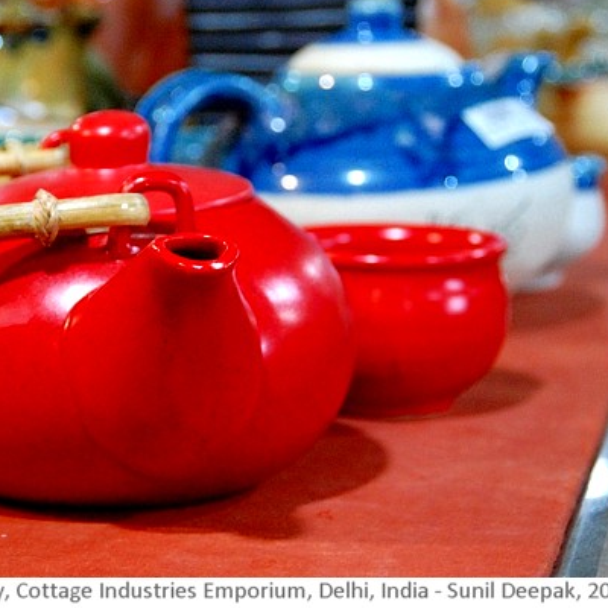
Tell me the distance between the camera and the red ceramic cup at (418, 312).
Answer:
32.9 inches
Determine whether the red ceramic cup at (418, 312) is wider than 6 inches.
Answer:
no
